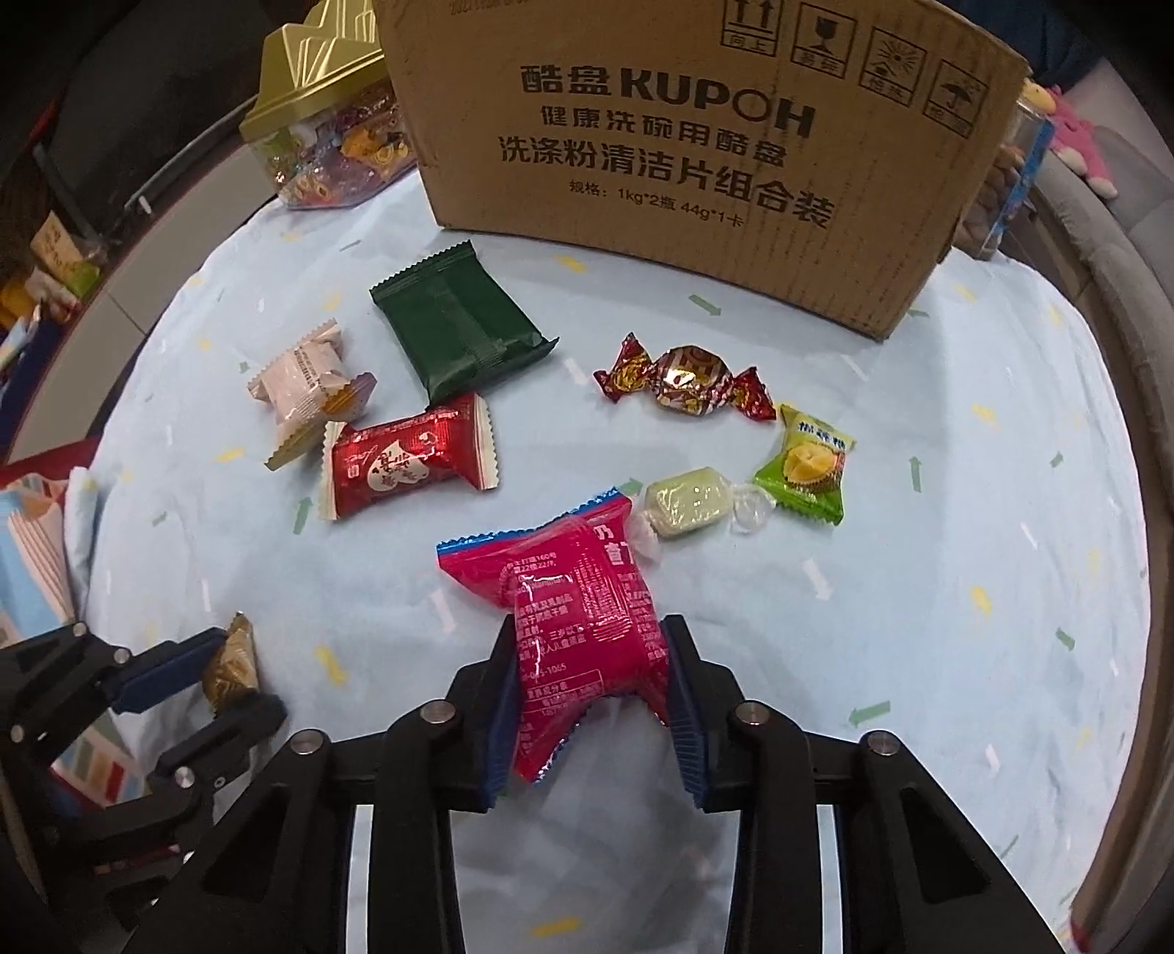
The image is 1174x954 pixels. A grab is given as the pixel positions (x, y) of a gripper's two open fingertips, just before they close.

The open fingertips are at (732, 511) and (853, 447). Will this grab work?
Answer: No

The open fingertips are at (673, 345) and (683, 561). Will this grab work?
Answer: Yes

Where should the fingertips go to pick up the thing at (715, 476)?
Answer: [[672, 339], [721, 567]]

